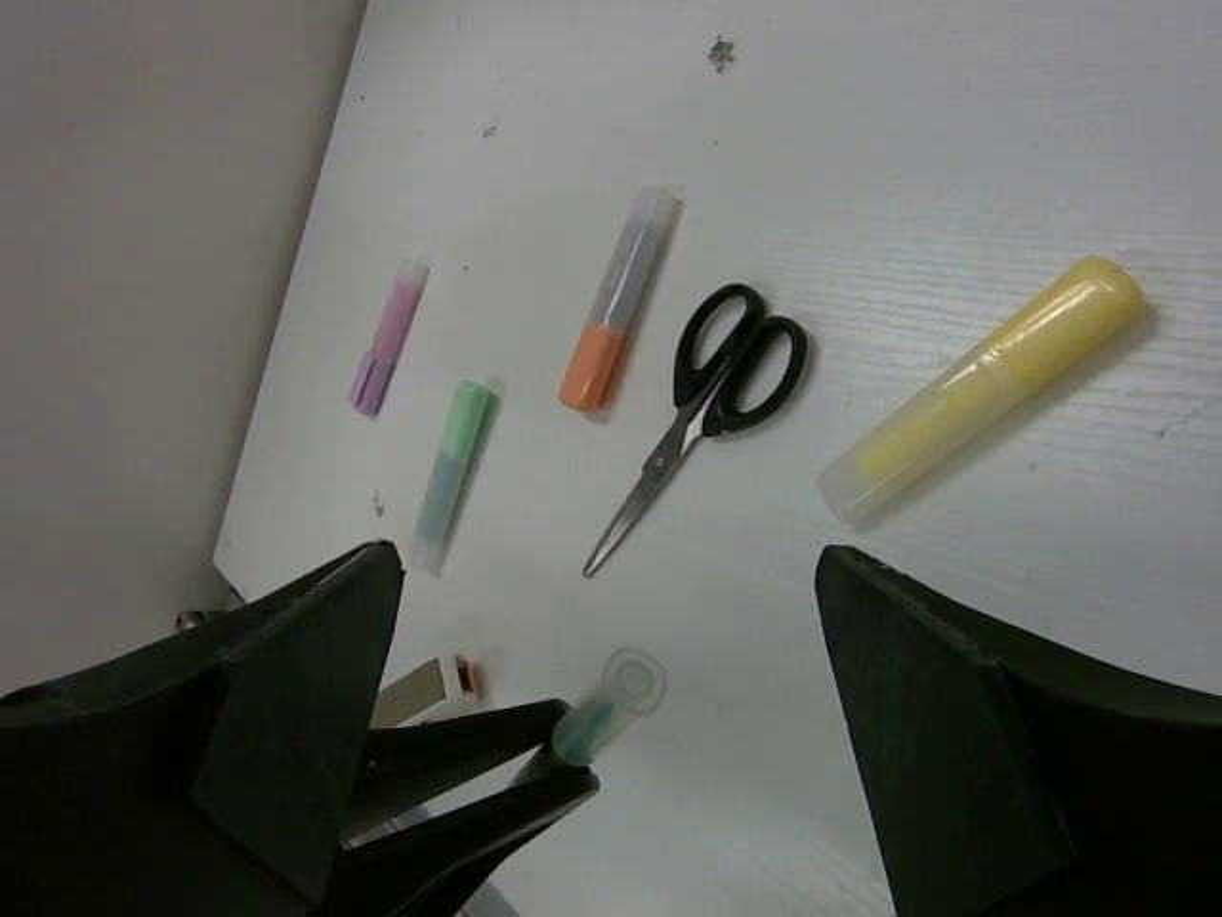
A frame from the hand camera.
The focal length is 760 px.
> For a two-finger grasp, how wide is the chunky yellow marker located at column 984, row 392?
0.9 in
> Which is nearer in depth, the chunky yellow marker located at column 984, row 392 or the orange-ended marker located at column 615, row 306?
The chunky yellow marker
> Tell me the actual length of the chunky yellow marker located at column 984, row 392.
4.6 in
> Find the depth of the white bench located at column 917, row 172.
11.3 in
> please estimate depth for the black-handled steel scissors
12.9 in
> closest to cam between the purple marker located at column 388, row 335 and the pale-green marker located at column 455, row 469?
The pale-green marker
